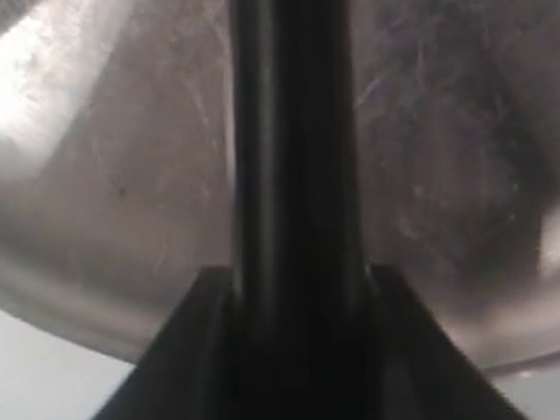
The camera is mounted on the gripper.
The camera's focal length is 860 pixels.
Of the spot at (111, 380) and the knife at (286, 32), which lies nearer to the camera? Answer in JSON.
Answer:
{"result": "knife at (286, 32)"}
